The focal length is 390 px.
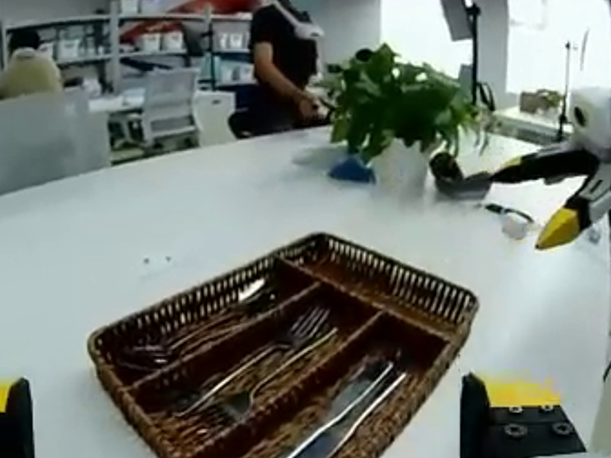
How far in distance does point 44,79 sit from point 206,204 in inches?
66.28

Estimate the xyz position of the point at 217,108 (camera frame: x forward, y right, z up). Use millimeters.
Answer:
(2938, -690, 978)

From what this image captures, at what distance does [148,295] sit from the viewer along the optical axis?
1.531ft

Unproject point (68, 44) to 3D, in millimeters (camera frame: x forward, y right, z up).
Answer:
(3685, -2839, 2320)

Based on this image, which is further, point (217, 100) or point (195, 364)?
point (217, 100)

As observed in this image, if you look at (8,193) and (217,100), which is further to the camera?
(217,100)

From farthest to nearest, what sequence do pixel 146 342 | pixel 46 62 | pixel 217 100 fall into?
1. pixel 217 100
2. pixel 46 62
3. pixel 146 342

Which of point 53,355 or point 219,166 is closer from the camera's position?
point 53,355

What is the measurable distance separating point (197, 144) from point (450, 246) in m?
2.601

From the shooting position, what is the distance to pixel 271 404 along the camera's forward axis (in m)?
0.286

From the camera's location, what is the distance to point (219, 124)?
2.985m

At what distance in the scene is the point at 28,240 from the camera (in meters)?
0.568

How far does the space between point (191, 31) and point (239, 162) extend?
307.9 cm

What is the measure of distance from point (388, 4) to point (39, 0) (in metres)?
4.811

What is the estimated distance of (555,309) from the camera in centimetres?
47.0

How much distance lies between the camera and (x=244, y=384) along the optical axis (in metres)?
0.343

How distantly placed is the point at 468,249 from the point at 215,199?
51.1 centimetres

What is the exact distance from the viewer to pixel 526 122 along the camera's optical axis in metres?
2.782

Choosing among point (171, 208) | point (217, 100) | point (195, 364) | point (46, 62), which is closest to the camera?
point (195, 364)

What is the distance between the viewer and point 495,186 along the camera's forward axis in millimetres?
983

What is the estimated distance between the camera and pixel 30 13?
10.762 feet

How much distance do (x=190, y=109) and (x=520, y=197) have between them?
7.968ft

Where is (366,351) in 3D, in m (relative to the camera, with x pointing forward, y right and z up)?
(0.385, 0.067, -0.127)
